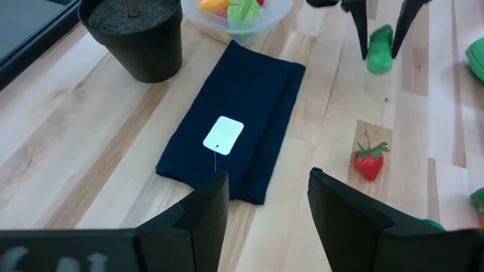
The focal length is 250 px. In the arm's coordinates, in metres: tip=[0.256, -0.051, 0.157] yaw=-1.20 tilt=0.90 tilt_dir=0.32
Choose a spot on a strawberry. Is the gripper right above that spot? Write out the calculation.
Strawberry: pixel (368, 159)
Where the gripper would land: (245, 242)
Error right in the image: about 0.134 m
Error up in the image: about 0.080 m
Image right, in the arm's axes = (cos(yaw), sin(yaw)) = (cos(-1.20), sin(-1.20)) = (0.362, -0.932)
Image up, in the arm's axes = (-sin(yaw), cos(yaw)) = (0.932, 0.362)
Move = error right * image right + error up * image up = 0.134 * (0.362, -0.932) + 0.080 * (0.932, 0.362) = (0.123, -0.096) m
Target = tip + move = (0.256, -0.051) + (0.123, -0.096) = (0.379, -0.147) m
Distance to move = sqrt(0.123^2 + (-0.096)^2) = 0.156 m
Lined up (within 0.02 m)? 0.156 >= 0.02, so no
